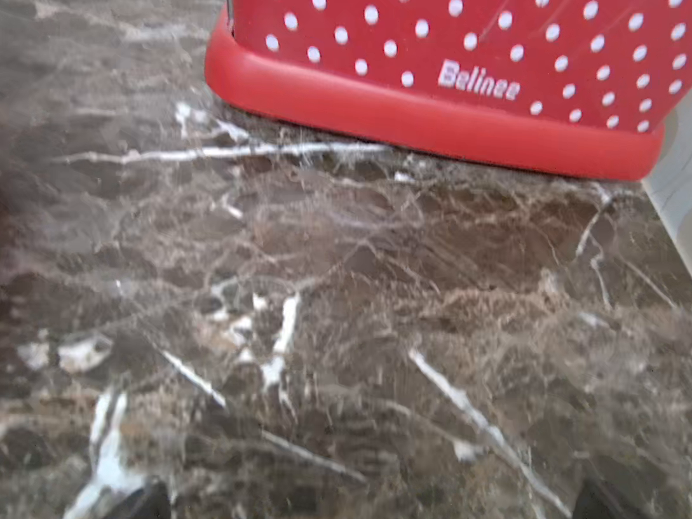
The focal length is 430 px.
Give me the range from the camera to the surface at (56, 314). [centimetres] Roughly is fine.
17

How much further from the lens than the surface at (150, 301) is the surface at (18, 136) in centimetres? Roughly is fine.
4

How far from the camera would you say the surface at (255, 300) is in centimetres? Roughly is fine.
19

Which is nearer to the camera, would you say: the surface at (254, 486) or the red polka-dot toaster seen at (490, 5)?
surface at (254, 486)

